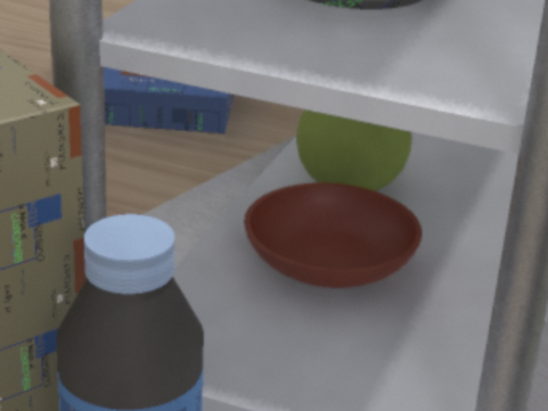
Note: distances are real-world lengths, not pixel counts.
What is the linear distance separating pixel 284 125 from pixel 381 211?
17.2 centimetres

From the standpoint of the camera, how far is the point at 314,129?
0.653 meters

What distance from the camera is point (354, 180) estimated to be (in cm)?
65.4

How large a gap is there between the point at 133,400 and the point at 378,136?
29.2cm

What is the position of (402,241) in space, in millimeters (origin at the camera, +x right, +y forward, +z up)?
(67, 612, -19)

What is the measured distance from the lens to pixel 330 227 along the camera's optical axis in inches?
25.04

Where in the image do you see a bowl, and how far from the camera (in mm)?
(332, 233), 633 mm

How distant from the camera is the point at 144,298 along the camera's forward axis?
389 millimetres

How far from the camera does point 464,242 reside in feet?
2.097

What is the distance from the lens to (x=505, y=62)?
0.453 m

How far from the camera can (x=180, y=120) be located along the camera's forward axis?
2.509ft

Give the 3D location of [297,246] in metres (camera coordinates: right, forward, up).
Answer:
(0.012, 0.619, -0.022)

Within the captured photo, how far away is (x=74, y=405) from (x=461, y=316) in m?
0.237

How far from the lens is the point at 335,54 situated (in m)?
0.451
